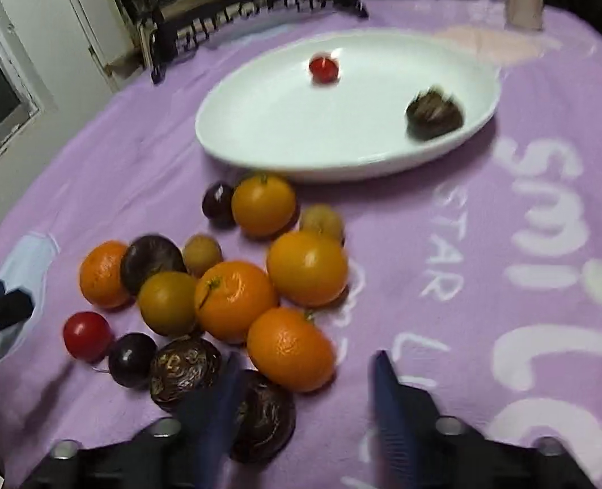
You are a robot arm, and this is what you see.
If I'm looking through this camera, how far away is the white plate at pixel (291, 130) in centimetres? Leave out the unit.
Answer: 28.1
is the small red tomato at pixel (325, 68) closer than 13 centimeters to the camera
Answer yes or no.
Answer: no
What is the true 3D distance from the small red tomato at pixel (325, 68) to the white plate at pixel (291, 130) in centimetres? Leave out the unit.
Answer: 8.4
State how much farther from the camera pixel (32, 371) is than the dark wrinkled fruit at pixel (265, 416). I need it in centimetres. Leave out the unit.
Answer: 5.9
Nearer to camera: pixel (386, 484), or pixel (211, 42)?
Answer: pixel (386, 484)
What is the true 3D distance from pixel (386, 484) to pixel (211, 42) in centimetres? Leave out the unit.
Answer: 69.7
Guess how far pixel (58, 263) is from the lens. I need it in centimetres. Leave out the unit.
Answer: 25.3
